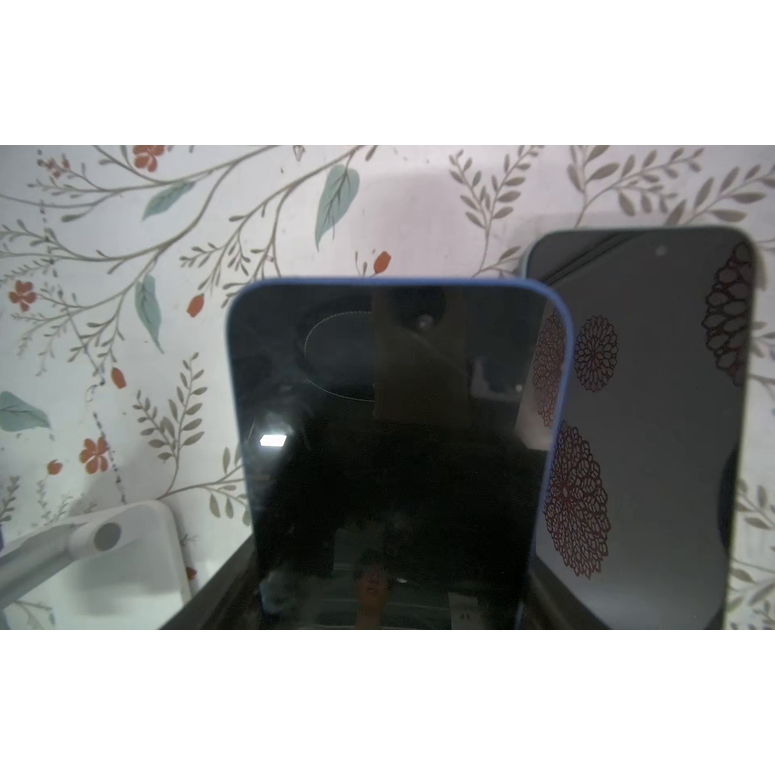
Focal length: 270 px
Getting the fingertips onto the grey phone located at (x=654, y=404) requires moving 9.3 cm right, 3.9 cm up and 1.6 cm forward.
